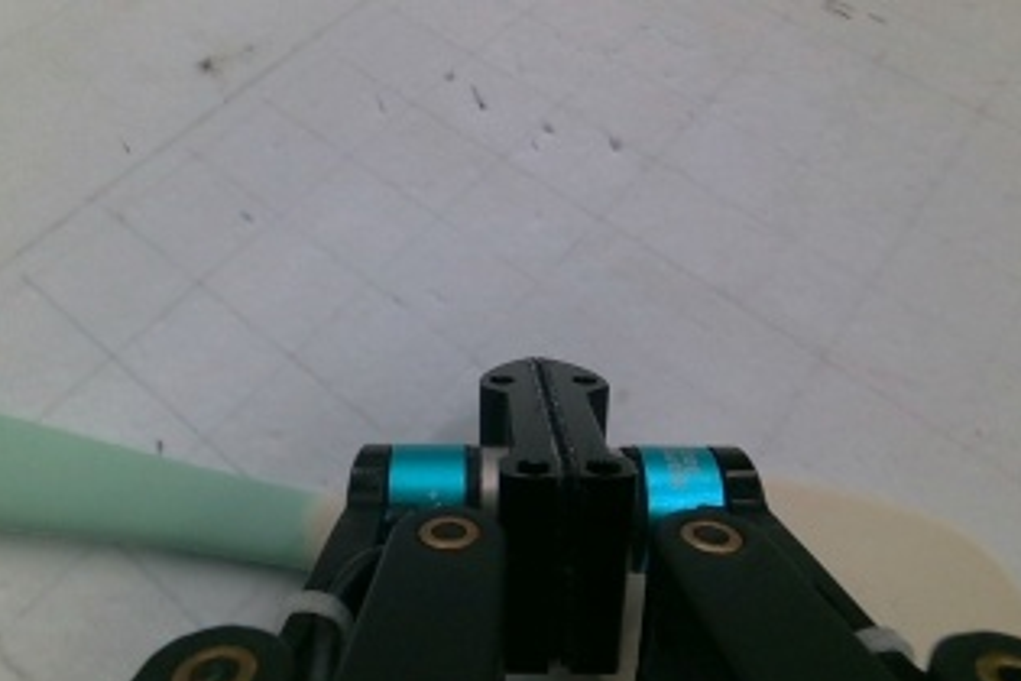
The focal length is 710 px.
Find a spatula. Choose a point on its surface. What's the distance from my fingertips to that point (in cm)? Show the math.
Where the fingertips would meet: pixel (530, 436), depth ≈ 11.4 cm
Spatula: pixel (27, 471), depth ≈ 9.2 cm
Forward = object depth - fingertip depth = 9.2 - 11.4 = -2.2 cm
Right of the fingertips ≈ -6.8 cm
Down from the fingertips ≈ 0.3 cm
Distance = sqrt(forward^2 + right^2 + down^2) = sqrt((-2.2)^2 + (-6.8)^2 + 0.3^2) = 7.2 cm
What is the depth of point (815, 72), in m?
0.16
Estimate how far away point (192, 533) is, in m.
0.10
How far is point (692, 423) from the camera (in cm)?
11.7
